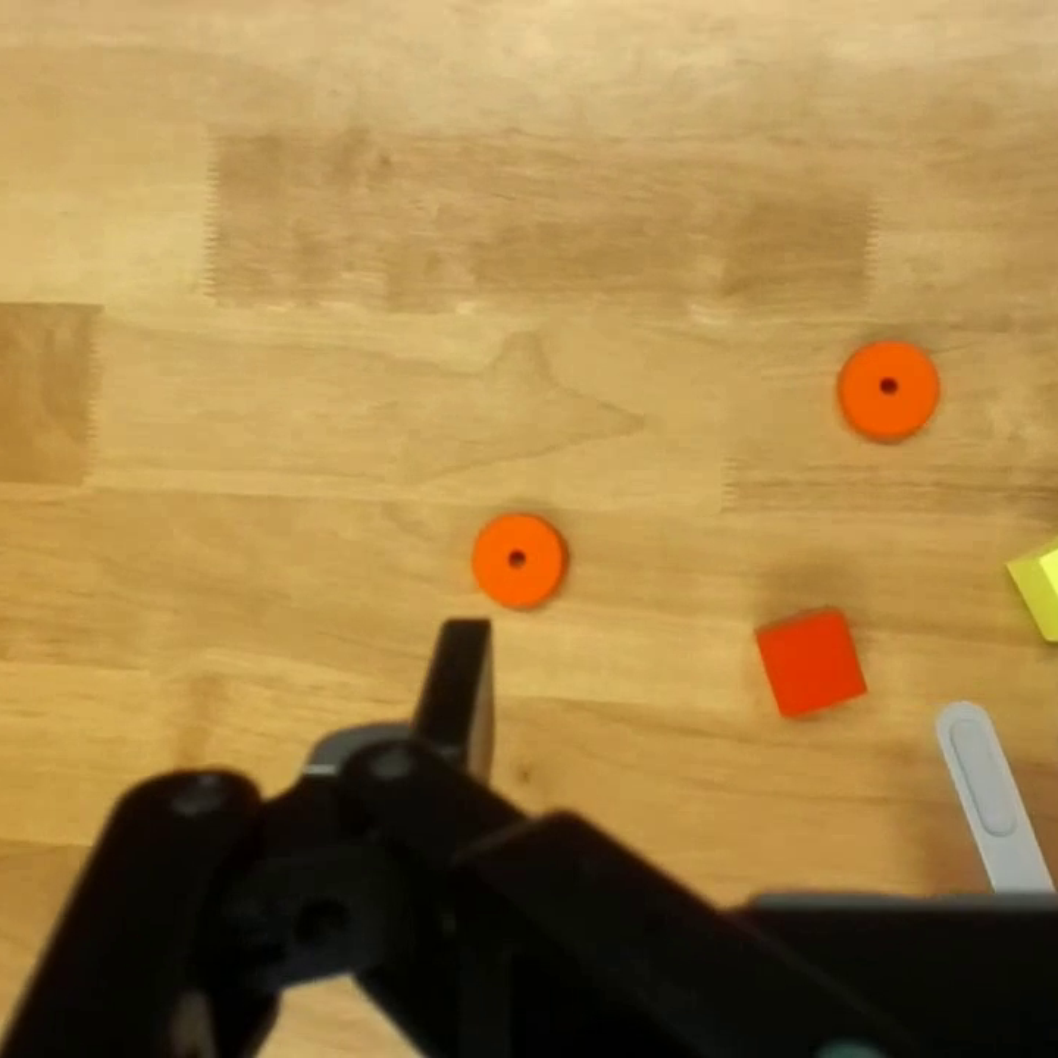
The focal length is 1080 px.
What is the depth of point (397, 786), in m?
0.111
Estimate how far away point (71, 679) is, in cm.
45.8
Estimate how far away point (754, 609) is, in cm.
42.8
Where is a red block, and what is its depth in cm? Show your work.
Position in the image: (811, 663)
Opposite edges: (796, 616), (825, 707)
Size in the image = sqrt((825 - 796)**2 + (707 - 616)**2) = 96 px
True size ~ 3.5 cm
Distance = focal length * true size / size in the image = 1080 * 3.5 / 96 = 39.4 cm
